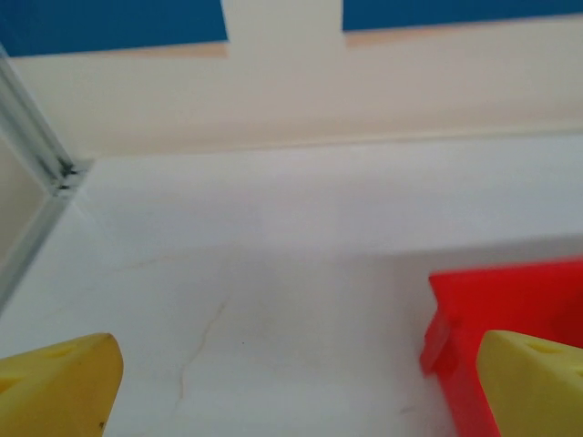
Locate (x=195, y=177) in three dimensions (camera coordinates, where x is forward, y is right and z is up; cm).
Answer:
(44.1, -11.9, 5.0)

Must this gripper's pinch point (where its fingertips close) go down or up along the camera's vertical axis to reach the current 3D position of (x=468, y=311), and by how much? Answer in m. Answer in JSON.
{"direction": "down", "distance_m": 0.024}

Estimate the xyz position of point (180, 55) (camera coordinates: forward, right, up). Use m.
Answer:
(0.399, -0.124, 0.183)

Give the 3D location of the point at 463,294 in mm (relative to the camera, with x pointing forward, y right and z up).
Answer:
(227, 109, -49)

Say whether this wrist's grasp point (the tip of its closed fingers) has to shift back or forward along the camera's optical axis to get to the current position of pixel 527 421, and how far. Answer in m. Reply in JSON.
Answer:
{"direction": "back", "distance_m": 0.018}

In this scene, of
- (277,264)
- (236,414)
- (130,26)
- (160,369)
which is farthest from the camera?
(130,26)

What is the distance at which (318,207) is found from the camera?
15.39 inches

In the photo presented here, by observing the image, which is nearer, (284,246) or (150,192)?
(284,246)

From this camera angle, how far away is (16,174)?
1.446 ft

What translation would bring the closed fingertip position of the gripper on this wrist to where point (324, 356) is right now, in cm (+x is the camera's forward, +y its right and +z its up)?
(18.7, 2.4, -7.4)

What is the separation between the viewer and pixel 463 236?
349mm

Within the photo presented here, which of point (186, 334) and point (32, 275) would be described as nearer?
point (186, 334)

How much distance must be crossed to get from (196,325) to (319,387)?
0.379 feet

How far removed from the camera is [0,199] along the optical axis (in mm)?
416

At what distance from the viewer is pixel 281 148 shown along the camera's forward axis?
0.47m

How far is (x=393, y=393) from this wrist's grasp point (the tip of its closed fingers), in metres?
0.20

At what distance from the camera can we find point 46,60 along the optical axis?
15.84 inches

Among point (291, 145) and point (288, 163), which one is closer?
point (288, 163)

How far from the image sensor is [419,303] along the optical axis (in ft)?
1.00

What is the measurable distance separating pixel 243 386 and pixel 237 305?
0.229 ft

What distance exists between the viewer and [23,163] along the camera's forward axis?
1.472 ft

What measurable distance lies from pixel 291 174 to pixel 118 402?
0.931 ft

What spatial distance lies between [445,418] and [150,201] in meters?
0.36

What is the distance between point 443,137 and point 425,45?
0.12m

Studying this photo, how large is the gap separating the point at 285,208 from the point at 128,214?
180 mm

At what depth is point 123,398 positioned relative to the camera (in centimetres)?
27.0

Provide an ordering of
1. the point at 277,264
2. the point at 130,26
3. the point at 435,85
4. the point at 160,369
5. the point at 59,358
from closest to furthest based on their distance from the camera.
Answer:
the point at 59,358
the point at 160,369
the point at 277,264
the point at 130,26
the point at 435,85
